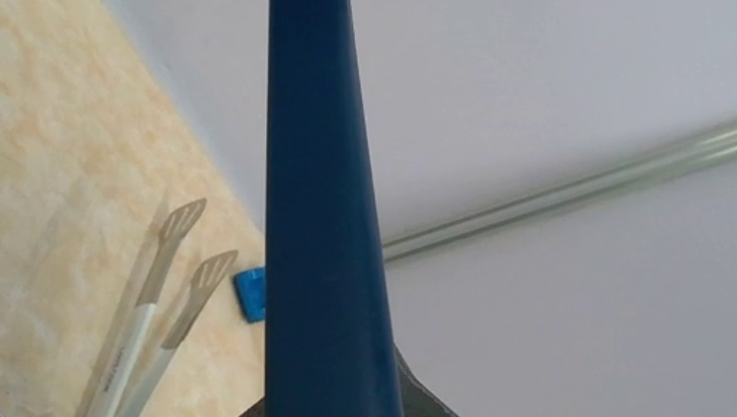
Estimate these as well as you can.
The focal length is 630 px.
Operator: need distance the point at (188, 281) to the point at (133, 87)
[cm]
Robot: 19.7 centimeters
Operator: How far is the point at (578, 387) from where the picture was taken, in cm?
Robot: 68.6 centimeters
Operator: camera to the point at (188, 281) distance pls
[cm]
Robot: 58.6 centimeters
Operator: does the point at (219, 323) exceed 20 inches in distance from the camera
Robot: yes
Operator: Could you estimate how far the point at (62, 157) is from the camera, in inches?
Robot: 18.7 inches
